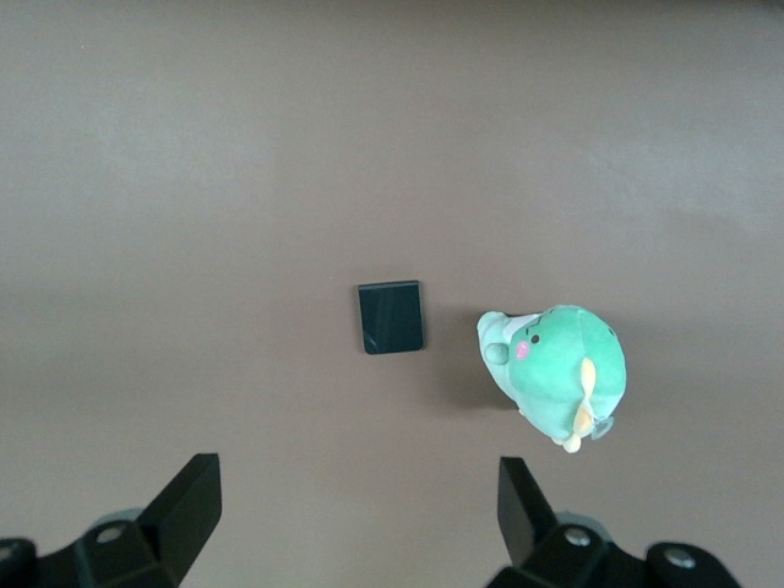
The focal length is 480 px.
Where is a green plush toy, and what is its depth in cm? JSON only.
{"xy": [556, 361], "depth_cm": 40.9}
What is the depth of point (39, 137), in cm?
53.1
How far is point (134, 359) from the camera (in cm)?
58.0
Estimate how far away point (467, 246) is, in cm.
56.3
